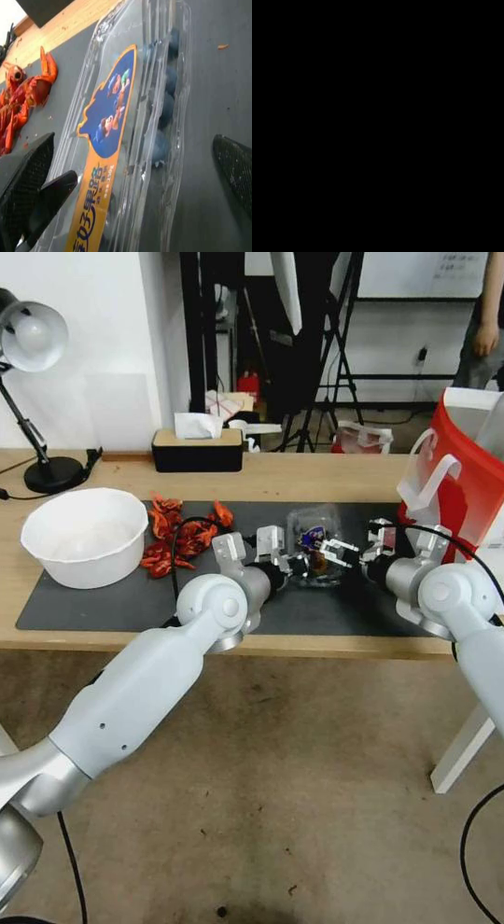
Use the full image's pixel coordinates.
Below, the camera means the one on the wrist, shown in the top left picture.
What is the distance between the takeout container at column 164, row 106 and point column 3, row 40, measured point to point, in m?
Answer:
Around 0.809 meters, point to point.
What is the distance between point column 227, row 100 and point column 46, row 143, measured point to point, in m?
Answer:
Around 0.121 meters, point to point.
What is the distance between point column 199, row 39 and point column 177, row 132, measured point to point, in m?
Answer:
Around 0.074 meters, point to point.
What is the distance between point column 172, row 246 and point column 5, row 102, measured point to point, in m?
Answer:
Around 0.366 meters, point to point.
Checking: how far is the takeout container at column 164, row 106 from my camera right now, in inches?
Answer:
Close to 5.6 inches.
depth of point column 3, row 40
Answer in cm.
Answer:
Depth: 72.5 centimeters.
